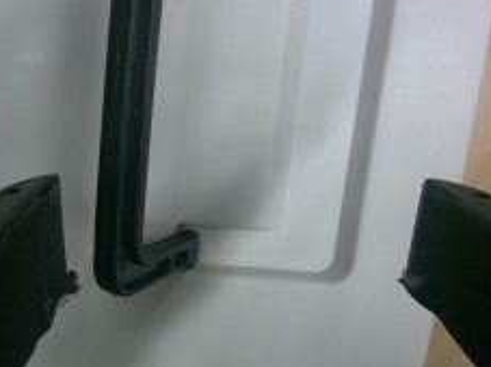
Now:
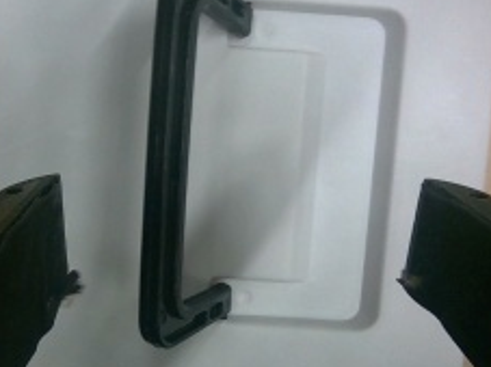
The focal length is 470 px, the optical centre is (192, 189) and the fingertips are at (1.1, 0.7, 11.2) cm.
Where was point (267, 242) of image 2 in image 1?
[238, 188]
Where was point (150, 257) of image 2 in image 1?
[107, 198]
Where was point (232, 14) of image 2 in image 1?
out of view
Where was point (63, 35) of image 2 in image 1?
out of view
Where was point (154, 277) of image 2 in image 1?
[112, 218]
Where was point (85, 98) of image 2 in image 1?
[38, 18]
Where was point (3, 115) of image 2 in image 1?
out of view
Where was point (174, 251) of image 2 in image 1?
[135, 194]
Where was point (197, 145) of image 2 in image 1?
[164, 79]
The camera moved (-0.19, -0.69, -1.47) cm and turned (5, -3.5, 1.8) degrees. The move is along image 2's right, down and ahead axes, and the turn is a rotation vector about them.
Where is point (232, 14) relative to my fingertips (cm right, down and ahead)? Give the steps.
Same point in image 1: out of view, so can't triangulate
Depth: about 14.9 cm
Right of the camera = (x - centre x) * depth / focal length = (232 - 192) * 14.9 / 470 = 1.3 cm
Down from the camera = (y - centre y) * depth / focal length = (14 - 189) * 14.9 / 470 = -5.5 cm
From the fingertips = (right, down, depth) - fingertips = (1.3, -5.5, 14.9) - (1.1, 0.7, 11.2) = (0.2, -6.2, 3.7) cm
Between the fingers? no
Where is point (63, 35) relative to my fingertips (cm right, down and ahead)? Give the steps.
Same point in image 1: out of view, so can't triangulate
Depth: about 16.5 cm
Right of the camera = (x - centre x) * depth / focal length = (63 - 192) * 16.5 / 470 = -4.5 cm
Down from the camera = (y - centre y) * depth / focal length = (35 - 189) * 16.5 / 470 = -5.4 cm
From the fingertips = (right, down, depth) - fingertips = (-4.5, -5.4, 16.5) - (1.1, 0.7, 11.2) = (-5.6, -6.1, 5.3) cm
Between the fingers? no
